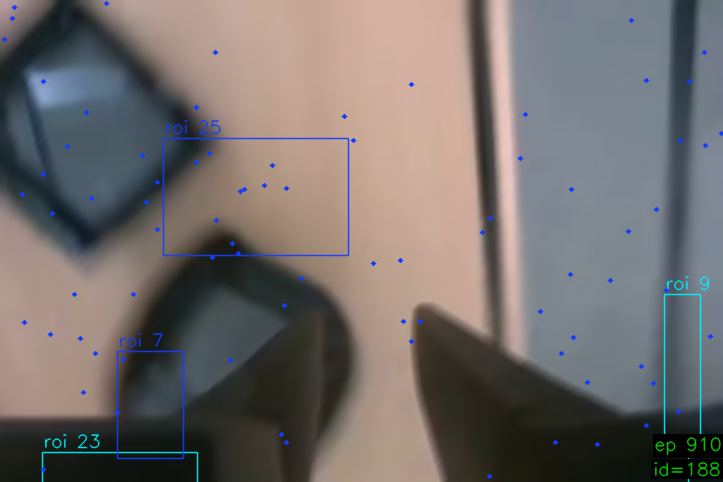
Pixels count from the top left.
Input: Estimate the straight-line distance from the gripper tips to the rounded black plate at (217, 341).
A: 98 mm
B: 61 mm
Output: A
